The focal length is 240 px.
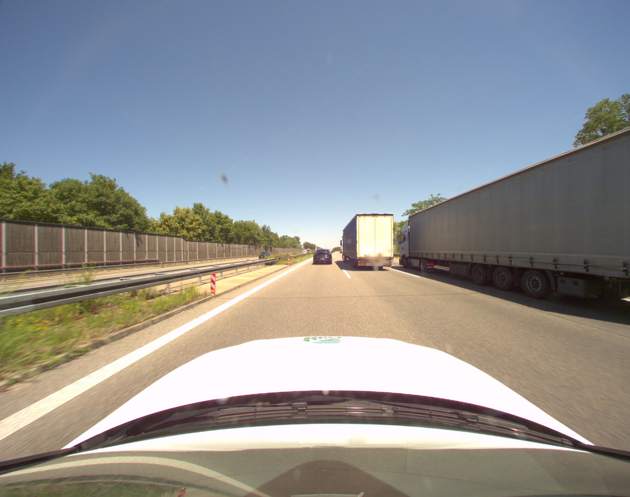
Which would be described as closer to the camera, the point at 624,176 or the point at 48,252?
the point at 624,176

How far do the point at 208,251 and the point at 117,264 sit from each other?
22.8m

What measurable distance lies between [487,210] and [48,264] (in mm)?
32888

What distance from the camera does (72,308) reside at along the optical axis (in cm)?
516

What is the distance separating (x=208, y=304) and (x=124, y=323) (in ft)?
8.10

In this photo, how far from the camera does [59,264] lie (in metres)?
21.6

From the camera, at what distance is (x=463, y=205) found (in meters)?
10.7

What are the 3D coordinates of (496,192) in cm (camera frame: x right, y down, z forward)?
(652, -200, 870)

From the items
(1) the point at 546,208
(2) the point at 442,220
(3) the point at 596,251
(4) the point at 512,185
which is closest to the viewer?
(3) the point at 596,251

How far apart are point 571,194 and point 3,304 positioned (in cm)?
1176

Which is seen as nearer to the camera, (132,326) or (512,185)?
(132,326)

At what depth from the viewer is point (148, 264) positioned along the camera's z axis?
30946 mm

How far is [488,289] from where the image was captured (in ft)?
27.6

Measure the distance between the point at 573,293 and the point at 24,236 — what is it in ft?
110

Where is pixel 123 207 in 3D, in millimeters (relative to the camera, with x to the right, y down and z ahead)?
(-24585, -4938, 29580)

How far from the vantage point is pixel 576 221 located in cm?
591

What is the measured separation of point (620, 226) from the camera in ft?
16.4

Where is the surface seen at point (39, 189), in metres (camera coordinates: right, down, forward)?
(-30.19, -6.14, 25.39)

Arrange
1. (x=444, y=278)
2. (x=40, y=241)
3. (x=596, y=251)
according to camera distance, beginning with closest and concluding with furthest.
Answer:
1. (x=596, y=251)
2. (x=444, y=278)
3. (x=40, y=241)

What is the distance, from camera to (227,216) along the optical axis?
195 ft

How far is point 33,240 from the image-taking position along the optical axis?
782 inches

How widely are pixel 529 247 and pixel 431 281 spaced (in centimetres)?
392

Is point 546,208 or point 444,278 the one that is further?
point 444,278
